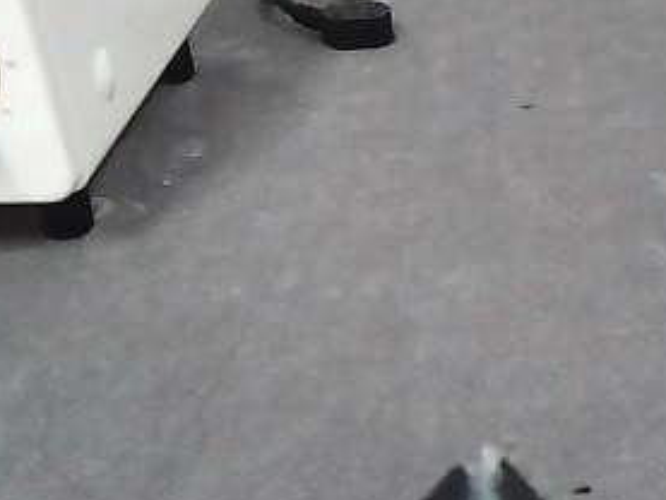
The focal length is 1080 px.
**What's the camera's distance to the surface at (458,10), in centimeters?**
That's 60.4 centimeters.

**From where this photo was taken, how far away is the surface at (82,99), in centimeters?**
Roughly 40.1 centimeters.

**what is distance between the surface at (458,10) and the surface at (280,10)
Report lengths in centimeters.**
roughly 9.7 centimeters

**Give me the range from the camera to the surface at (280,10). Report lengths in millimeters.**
Estimated at 605 millimeters.

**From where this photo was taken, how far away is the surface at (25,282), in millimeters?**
Somewhere near 404 millimeters.

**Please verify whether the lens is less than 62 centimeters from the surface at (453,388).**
yes

